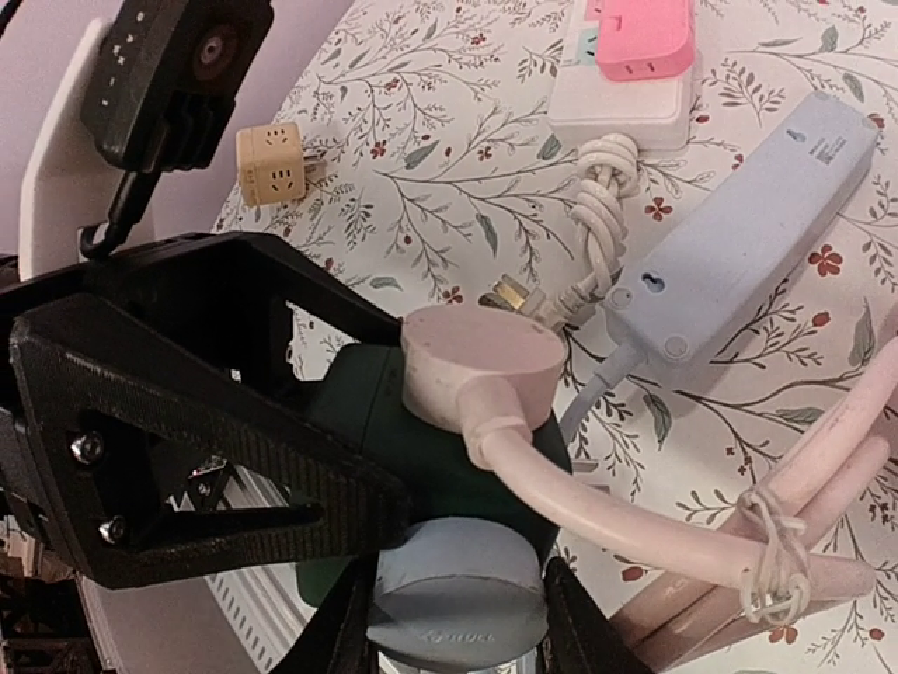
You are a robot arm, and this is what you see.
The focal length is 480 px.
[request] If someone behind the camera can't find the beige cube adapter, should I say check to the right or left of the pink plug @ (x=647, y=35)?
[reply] left
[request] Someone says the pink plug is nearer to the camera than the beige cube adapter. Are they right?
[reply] yes
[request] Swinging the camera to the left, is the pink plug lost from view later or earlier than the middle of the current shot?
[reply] earlier
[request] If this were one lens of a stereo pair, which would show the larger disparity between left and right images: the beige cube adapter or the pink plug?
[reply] the pink plug
